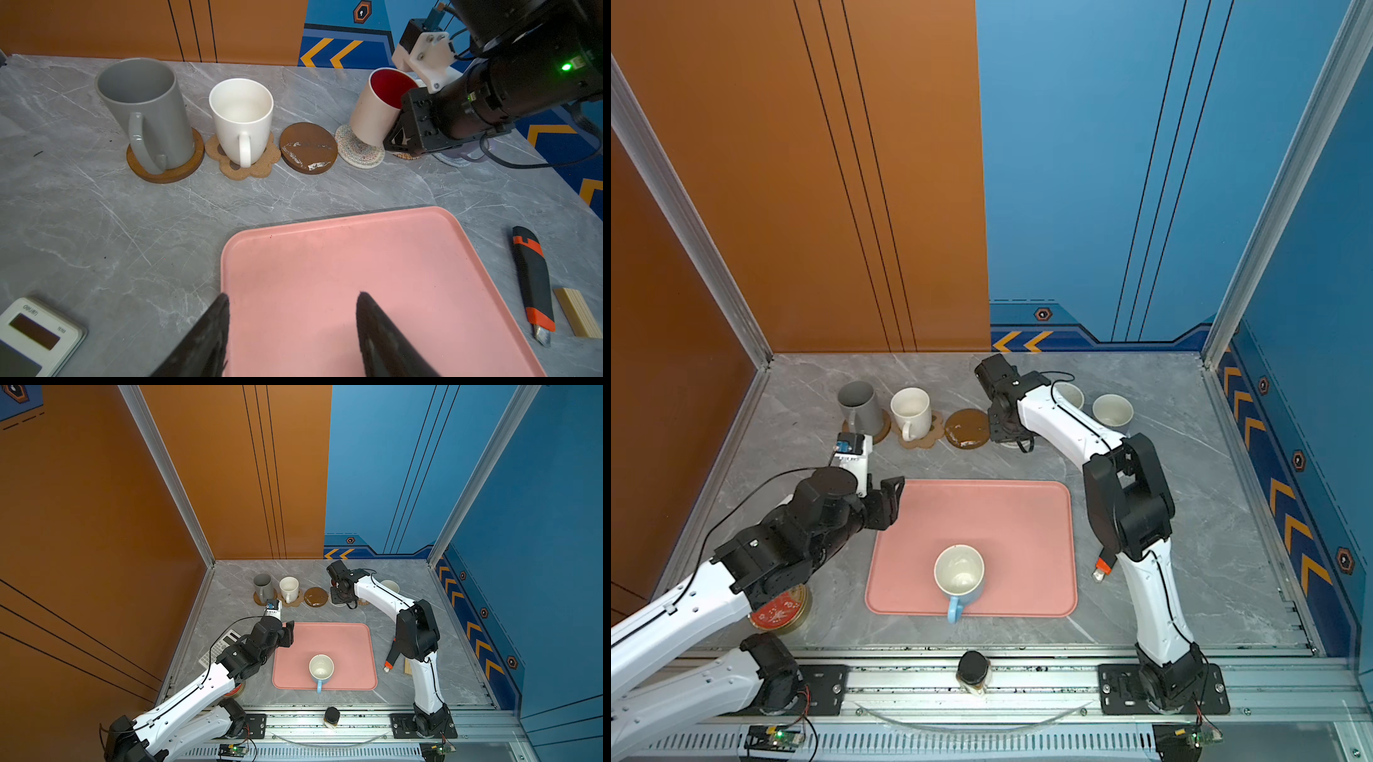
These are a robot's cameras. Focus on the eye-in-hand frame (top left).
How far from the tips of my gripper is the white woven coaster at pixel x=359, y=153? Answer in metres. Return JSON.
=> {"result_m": 0.353}
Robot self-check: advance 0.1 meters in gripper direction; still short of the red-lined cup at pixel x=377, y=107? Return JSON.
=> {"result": true}
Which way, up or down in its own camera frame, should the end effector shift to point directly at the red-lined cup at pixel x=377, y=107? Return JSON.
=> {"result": "up"}
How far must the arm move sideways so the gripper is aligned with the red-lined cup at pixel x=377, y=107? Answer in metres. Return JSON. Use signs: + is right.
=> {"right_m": 0.121}
